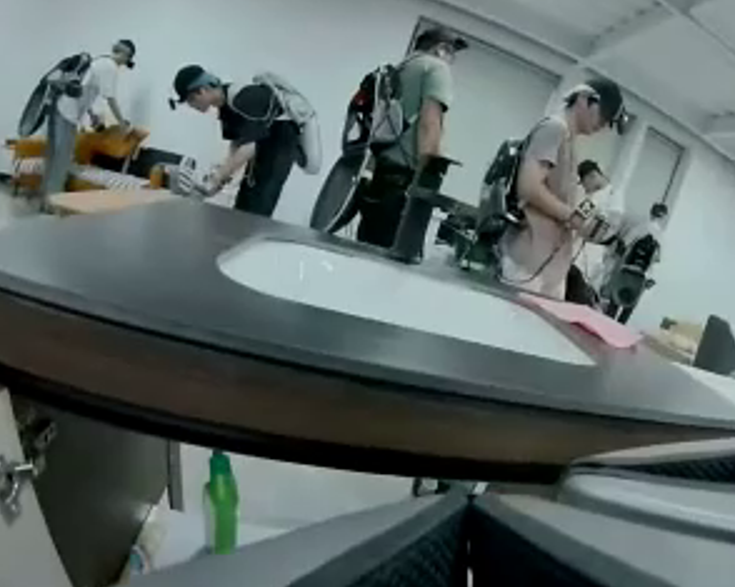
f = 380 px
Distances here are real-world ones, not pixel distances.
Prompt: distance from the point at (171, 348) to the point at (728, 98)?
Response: ~465.7 cm

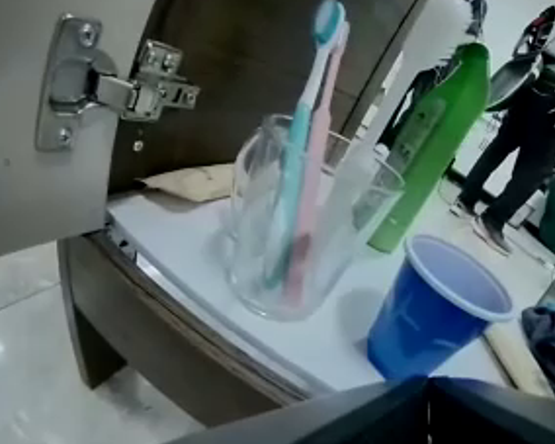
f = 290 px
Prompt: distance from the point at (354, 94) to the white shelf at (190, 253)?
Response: ~35.9 cm

